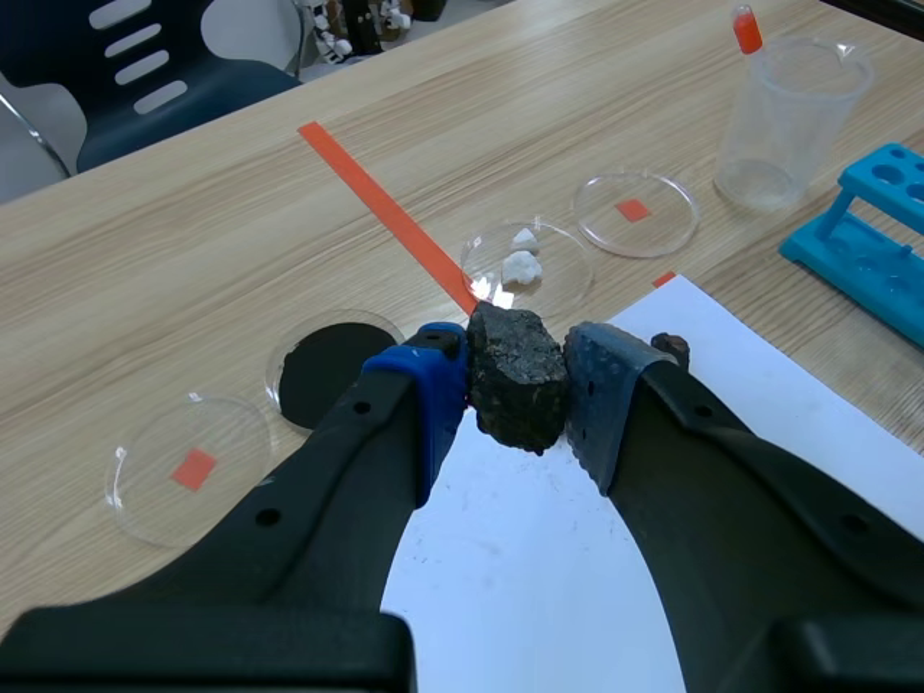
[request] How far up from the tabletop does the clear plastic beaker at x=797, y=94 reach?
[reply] approximately 9.5 centimetres
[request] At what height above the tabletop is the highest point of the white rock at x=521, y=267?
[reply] approximately 1.5 centimetres
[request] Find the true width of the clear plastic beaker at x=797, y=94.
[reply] approximately 7.4 centimetres
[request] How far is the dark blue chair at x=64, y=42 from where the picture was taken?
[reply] approximately 83.2 centimetres
